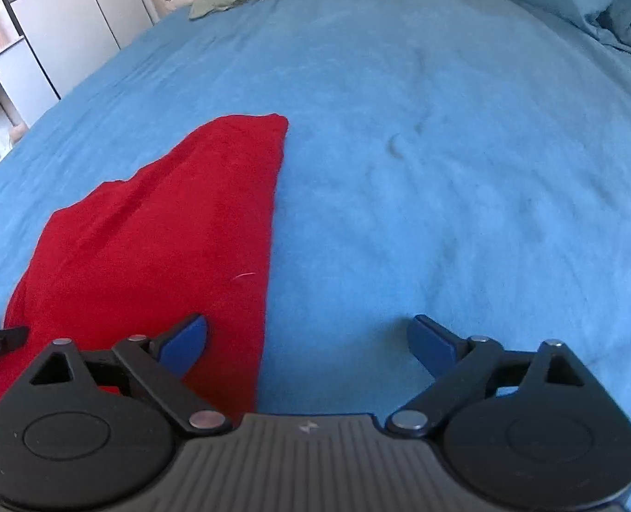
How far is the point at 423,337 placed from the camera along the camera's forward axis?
0.11 metres

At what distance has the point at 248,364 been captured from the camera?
13.6 cm

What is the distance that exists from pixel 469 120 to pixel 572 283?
0.489 ft

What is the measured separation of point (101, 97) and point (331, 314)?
75.6 centimetres

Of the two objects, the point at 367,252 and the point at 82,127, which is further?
the point at 82,127

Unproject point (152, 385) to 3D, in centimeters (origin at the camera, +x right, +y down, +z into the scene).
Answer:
(-3.6, 2.9, 6.7)

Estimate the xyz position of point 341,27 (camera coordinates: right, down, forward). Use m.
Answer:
(0.042, -0.354, 0.445)

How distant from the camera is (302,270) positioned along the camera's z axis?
0.580 ft

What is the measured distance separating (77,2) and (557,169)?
1653 millimetres

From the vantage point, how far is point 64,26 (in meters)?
0.82

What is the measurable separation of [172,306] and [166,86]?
18.70 inches

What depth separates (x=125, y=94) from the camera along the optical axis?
0.54 metres

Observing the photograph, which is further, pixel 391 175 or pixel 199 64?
pixel 199 64

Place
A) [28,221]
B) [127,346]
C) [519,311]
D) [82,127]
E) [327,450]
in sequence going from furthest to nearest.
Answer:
[82,127] > [28,221] > [519,311] > [127,346] > [327,450]

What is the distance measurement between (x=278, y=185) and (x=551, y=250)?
172 millimetres

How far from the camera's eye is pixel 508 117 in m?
0.22

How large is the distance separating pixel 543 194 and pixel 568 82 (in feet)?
0.61

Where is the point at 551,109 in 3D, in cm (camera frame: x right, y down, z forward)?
(19.6, -11.9, 21.4)

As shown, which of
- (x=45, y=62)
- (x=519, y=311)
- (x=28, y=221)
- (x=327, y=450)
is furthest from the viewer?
(x=45, y=62)

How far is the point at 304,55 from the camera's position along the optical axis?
0.39 m

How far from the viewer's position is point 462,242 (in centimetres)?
16.3

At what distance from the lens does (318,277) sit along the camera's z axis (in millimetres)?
171

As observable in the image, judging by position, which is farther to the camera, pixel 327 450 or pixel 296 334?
pixel 296 334
